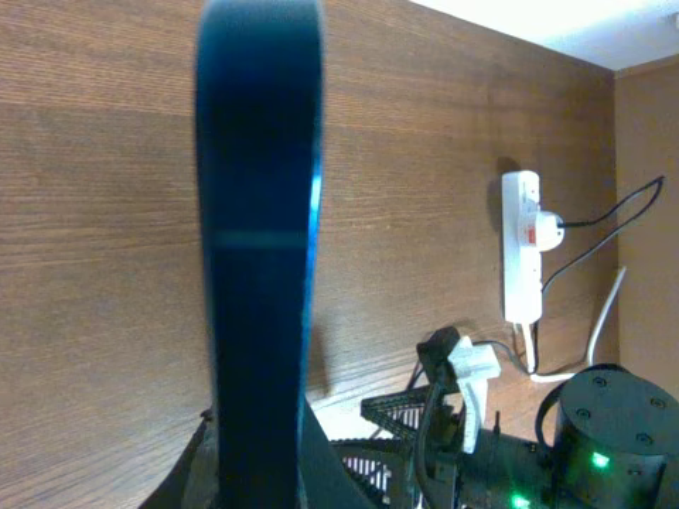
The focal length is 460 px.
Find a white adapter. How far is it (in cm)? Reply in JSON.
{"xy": [534, 233], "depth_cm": 58.0}
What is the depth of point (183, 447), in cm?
36.1
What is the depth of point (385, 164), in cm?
49.2
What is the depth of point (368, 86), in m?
0.477
